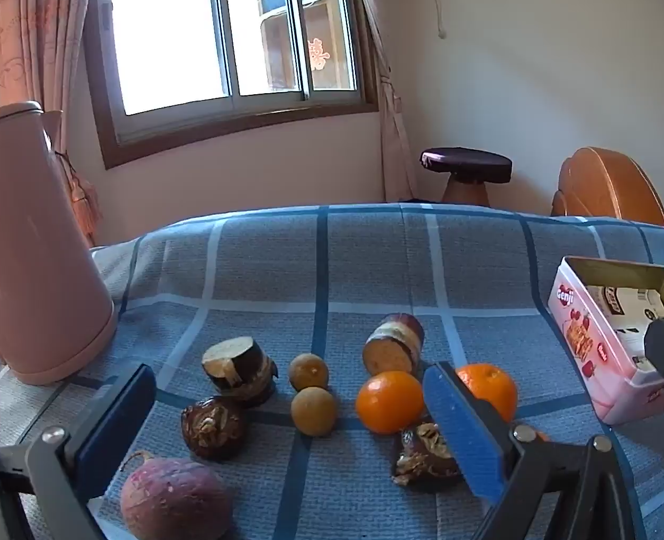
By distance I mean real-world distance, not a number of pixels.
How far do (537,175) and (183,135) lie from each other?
7.545 feet

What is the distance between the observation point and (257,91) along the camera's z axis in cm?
135.7

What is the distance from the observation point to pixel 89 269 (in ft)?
0.773

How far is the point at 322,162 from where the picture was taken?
1.719 meters

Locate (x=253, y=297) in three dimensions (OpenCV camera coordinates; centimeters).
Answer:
(-6.8, 2.4, 27.5)

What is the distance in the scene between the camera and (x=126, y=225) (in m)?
0.897

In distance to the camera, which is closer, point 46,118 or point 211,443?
point 211,443

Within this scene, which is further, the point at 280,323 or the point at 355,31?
the point at 355,31

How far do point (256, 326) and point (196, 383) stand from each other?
71mm

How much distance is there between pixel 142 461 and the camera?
0.139 metres

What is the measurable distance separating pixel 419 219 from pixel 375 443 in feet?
0.677

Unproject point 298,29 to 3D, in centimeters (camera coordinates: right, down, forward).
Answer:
(-13.3, -129.8, 138.9)

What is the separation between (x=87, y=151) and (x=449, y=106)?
7.556 ft

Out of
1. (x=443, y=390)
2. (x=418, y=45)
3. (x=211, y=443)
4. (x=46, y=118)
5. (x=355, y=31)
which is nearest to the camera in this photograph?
(x=443, y=390)

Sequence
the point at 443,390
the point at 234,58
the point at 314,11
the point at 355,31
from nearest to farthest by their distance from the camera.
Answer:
the point at 443,390 → the point at 234,58 → the point at 314,11 → the point at 355,31

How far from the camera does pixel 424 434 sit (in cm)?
14.2

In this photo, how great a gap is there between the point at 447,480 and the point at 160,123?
1.235 m

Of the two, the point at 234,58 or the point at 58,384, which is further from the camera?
the point at 234,58

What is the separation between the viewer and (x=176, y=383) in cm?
19.9

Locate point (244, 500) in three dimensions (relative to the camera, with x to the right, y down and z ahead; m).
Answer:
(-0.041, 0.120, 0.132)

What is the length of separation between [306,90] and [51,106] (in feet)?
4.362

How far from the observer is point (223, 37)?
41.56 inches

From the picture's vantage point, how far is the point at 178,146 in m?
0.986
